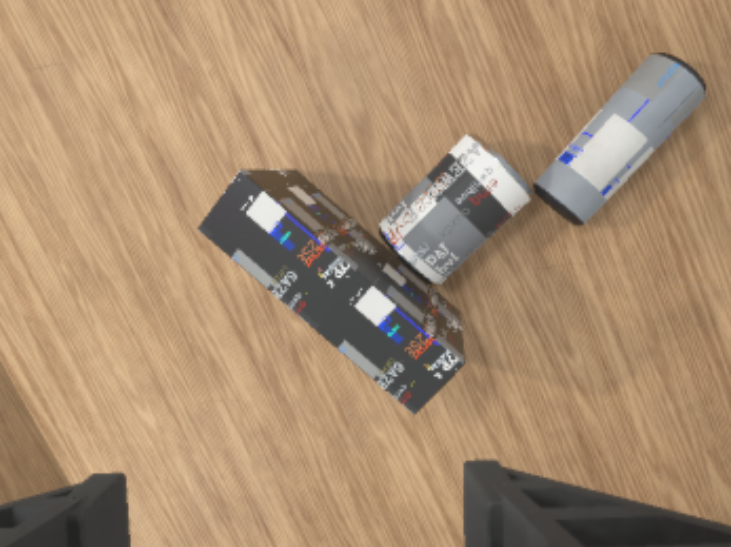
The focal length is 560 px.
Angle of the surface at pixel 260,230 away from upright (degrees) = 90 degrees
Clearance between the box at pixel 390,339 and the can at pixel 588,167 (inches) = 5 inches
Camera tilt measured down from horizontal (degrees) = 77 degrees
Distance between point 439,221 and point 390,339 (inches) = 4 inches
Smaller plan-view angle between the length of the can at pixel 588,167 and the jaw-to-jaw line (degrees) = 49 degrees
